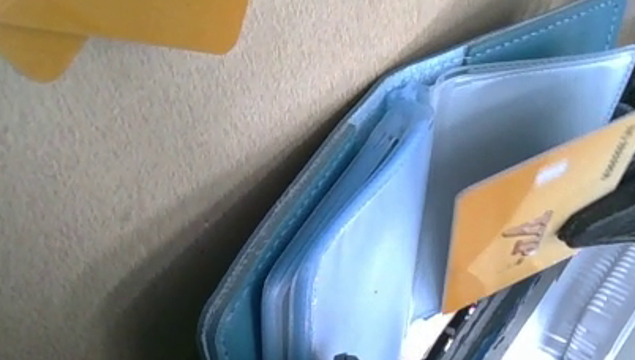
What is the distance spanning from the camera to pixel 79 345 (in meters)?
0.110

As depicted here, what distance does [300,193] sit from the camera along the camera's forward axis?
0.135 m

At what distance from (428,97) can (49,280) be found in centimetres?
9.5

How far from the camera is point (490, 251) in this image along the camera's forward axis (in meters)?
0.198

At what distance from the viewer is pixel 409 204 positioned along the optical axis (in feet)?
0.544

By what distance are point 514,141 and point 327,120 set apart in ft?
0.214

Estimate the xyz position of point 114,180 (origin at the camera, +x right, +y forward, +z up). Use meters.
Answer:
(-0.031, 0.102, 0.000)

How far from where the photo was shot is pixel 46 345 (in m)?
0.104

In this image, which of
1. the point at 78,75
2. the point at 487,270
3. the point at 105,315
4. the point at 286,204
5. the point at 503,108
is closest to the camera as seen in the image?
the point at 78,75

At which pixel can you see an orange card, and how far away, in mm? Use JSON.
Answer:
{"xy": [542, 207], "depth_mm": 191}

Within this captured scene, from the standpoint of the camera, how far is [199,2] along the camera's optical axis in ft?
0.281

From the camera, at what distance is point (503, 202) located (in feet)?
0.590

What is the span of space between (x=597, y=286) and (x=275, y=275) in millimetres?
631

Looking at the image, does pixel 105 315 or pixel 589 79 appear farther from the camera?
pixel 589 79

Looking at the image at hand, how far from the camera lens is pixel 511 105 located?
0.177 meters

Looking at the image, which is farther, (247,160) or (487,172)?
(487,172)

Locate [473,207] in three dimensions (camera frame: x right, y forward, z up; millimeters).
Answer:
(40, 176, -7)
